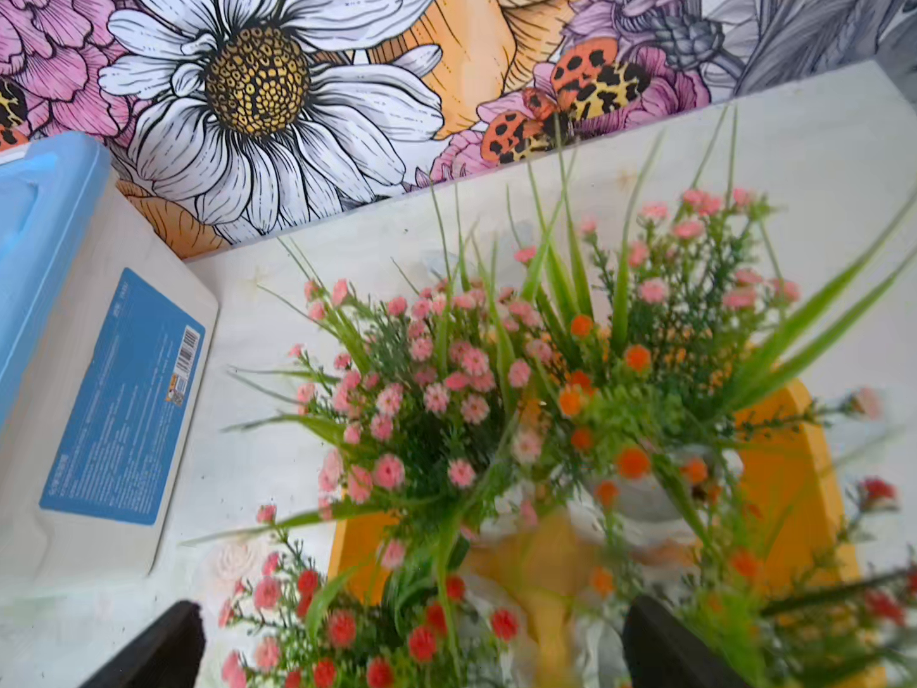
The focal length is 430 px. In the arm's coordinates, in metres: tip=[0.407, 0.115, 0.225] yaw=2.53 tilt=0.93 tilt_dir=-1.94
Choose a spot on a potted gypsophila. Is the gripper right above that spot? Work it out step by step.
Potted gypsophila: at (423, 400)
Going straight down, the gripper lands at: (510, 595)
Offset right in the image ≈ -0.014 m
Offset up in the image ≈ 0.072 m
Image right, in the arm's axes = (cos(yaw), sin(yaw)) = (cos(2.53), sin(2.53)) = (-0.819, 0.574)
Image up, in the arm's axes = (-sin(yaw), cos(yaw)) = (-0.574, -0.819)
Move = offset right · image right + offset up · image up = -0.014 · (-0.819, 0.574) + 0.072 · (-0.574, -0.819) = (-0.030, -0.067) m
Goal = tip + move = (0.407, 0.115) + (-0.030, -0.067) = (0.377, 0.048) m
Length of the move = √((-0.030)² + (-0.067)²) = 0.073 m
Lined up (within 0.02 m)? 0.073 ≥ 0.02, so no
